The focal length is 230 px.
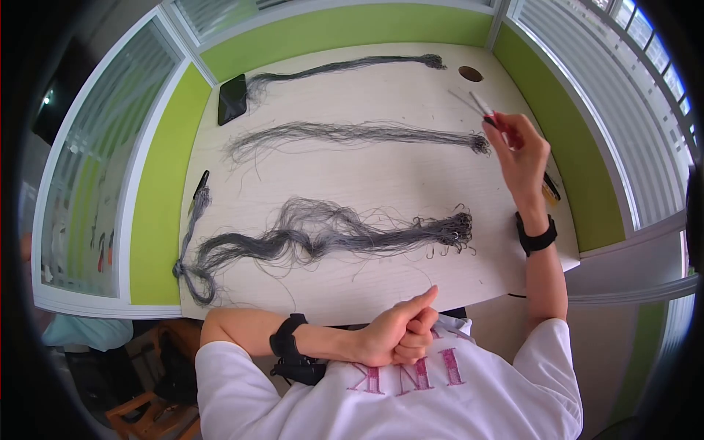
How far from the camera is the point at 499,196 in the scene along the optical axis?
324mm

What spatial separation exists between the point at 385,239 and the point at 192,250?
35.6cm

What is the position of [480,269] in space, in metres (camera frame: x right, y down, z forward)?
(0.180, 0.081, 0.303)

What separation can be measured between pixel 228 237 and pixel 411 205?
310 millimetres

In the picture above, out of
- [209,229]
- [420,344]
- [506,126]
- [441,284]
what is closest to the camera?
[420,344]

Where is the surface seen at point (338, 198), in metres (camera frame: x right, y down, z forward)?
(-0.036, -0.028, 0.343)

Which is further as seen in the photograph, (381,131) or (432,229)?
(381,131)

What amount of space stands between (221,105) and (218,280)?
0.402m

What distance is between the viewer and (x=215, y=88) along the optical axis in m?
0.449

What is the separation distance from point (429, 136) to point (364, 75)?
204 millimetres

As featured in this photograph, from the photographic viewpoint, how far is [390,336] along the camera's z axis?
0.209m

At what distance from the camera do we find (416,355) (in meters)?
0.207

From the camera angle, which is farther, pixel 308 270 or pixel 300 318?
pixel 308 270

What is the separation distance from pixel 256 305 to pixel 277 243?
110 millimetres

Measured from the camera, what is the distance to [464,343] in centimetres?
23.0

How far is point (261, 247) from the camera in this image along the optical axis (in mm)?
331

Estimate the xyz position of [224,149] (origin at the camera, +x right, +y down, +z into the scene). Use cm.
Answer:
(-28.2, -13.7, 38.6)

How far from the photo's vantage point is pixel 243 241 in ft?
1.098

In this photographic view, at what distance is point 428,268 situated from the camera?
30.9cm

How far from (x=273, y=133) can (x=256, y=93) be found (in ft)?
0.487

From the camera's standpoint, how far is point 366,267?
312mm

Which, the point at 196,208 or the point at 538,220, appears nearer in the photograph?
the point at 538,220

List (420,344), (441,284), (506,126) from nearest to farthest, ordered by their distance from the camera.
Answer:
(420,344), (506,126), (441,284)
